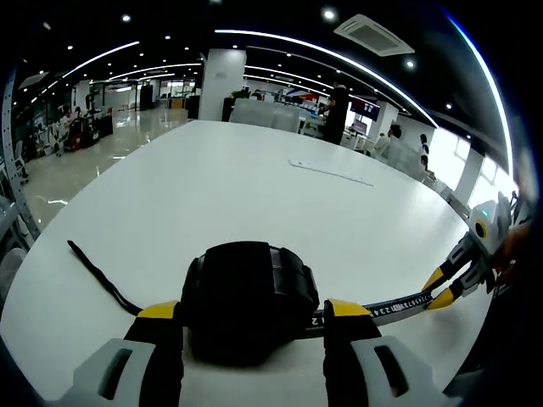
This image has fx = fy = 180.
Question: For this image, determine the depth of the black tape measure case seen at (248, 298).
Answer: roughly 0.071 m

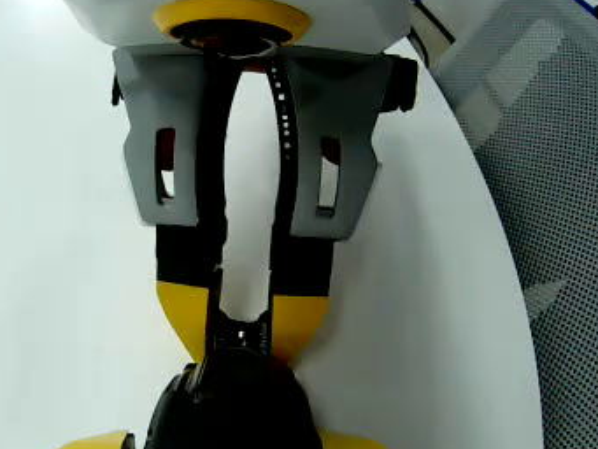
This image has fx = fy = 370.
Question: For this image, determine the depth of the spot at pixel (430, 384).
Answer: roughly 0.164 m

